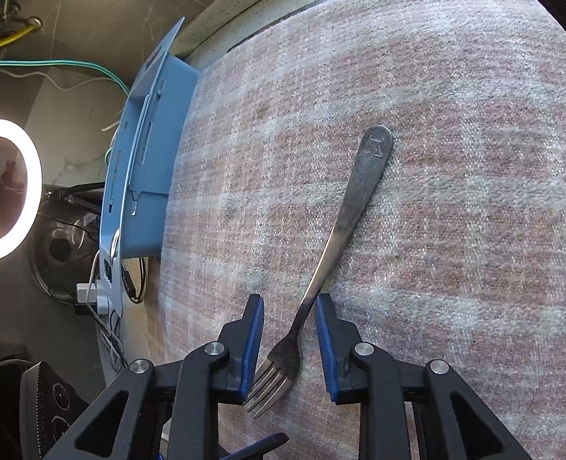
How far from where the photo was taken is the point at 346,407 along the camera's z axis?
0.102 metres

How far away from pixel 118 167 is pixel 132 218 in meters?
0.180

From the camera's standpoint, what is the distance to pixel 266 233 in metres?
0.149

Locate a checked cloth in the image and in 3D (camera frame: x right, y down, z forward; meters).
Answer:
(469,198), at (0.073, -0.013, 0.078)

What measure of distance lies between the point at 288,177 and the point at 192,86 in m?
0.224

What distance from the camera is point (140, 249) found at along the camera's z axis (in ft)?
0.788

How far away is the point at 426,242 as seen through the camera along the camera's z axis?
8.9cm

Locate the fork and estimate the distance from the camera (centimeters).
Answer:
(340, 230), 11.6 centimeters

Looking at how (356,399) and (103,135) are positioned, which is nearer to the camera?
(356,399)

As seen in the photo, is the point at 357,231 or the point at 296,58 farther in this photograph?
the point at 296,58

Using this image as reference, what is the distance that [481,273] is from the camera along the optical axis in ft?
0.236

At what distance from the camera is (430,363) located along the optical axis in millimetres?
64

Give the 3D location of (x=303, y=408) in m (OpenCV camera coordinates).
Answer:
(0.012, 0.104, 0.119)

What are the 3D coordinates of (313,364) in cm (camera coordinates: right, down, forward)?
(1.6, 7.1, 11.9)

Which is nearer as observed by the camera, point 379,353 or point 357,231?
point 379,353

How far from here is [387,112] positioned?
0.105m

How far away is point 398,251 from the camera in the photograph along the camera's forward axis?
9.7 centimetres

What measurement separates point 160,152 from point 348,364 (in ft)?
0.875

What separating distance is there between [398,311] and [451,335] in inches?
1.02
